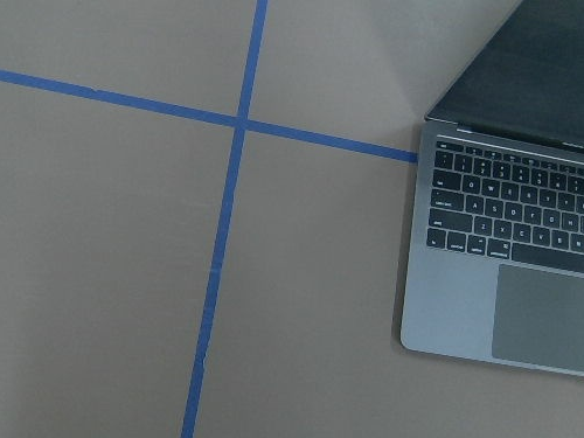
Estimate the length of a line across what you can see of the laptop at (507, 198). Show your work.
True size: about 29.2 cm
Endpoints: (507, 20), (507, 365)
Apparent size = 365 - 20 = 345 px
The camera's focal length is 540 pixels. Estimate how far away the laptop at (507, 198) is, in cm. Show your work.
Distance = focal length * true size / apparent size = 540 * 29.2 / 345 = 45.7 cm
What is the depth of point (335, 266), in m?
0.49
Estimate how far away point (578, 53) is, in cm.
39.5
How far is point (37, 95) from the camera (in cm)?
48.2
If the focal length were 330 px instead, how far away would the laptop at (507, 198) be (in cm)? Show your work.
Distance = focal length * true size / apparent size = 330 * 29.2 / 345 = 27.9 cm
